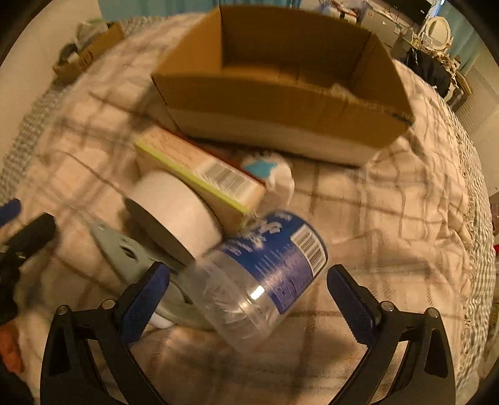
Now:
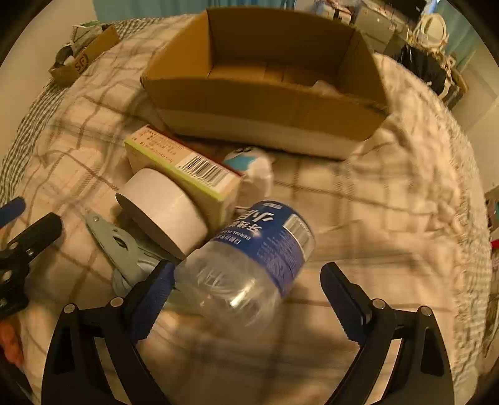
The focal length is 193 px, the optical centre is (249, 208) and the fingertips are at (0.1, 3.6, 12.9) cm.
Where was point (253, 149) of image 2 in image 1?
[271, 154]
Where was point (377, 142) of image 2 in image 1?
[393, 149]
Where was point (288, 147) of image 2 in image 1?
[307, 153]
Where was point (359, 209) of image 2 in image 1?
[377, 218]
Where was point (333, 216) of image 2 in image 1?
[353, 226]
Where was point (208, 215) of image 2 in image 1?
[225, 222]
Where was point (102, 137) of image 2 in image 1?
[109, 137]
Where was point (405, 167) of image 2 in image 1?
[419, 175]
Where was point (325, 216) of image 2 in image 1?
[344, 225]
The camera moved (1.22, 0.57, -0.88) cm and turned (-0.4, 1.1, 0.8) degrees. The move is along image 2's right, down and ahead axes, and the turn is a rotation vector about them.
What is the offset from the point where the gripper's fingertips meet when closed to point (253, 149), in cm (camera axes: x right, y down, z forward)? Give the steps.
Same point in image 1: (271, 154)
Lens distortion: small
Corrected for the turn = (271, 154) rotated by (0.4, -1.1, -0.8) degrees = (267, 152)
Parallax in x = 267 − 253 = 14 px
Pixels from centre = 267 − 249 = 18 px
Depth = (focal length × move right − pixels from centre × move ahead) / parallax = (193 × 1.22 − 18 × (-0.88)) / 14 = (235.46 − (-15.84)) / 14 = 251.3 / 14 = 17.9 cm
Right of the camera ≈ 0.4 cm
Down from the camera ≈ -5.7 cm
Offset = (right, down, depth) − fingertips = (0.4, -5.7, 17.9) − (0.1, 3.6, 12.9) = (0.3, -9.3, 5.0) cm
Between the fingers? no
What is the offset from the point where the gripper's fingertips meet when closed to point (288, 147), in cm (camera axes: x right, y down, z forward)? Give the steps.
Same point in image 1: (307, 153)
Lens distortion: too large to triangulate
Estimated depth ≈ 18.2 cm
Right of the camera ≈ 3.8 cm
Down from the camera ≈ -6.1 cm
Offset = (right, down, depth) − fingertips = (3.8, -6.1, 18.2) − (0.1, 3.6, 12.9) = (3.7, -9.7, 5.3) cm
Between the fingers? no
